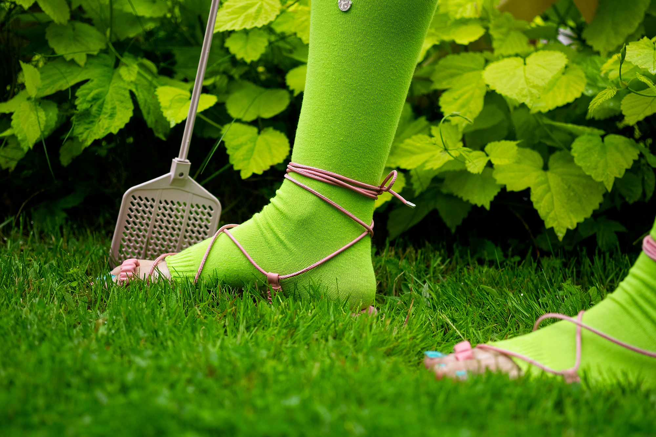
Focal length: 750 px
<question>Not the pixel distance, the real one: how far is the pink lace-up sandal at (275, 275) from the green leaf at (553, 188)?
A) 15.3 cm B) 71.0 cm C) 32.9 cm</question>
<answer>C) 32.9 cm</answer>
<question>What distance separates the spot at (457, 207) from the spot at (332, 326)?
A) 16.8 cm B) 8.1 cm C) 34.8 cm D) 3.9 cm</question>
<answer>C) 34.8 cm</answer>
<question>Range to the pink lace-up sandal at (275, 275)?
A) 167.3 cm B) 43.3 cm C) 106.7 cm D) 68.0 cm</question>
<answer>D) 68.0 cm</answer>
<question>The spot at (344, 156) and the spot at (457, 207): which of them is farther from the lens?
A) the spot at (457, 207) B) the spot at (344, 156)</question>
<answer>A) the spot at (457, 207)</answer>
